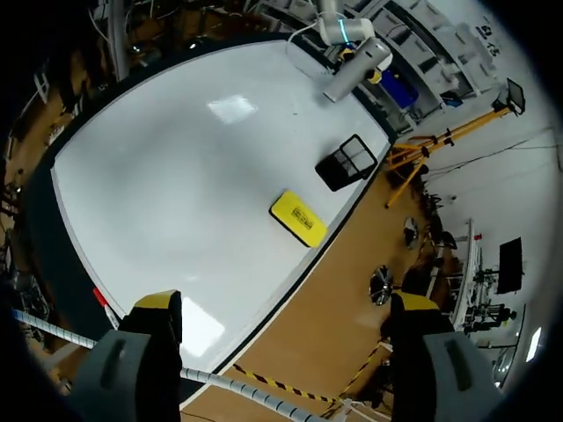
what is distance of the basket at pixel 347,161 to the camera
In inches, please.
12.6 in

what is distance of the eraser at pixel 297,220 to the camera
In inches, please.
12.9 in

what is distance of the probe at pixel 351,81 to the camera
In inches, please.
11.6 in

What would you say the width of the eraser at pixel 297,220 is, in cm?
5.7 cm

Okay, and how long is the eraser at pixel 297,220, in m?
0.114 m

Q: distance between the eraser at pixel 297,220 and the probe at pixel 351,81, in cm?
31.0 cm

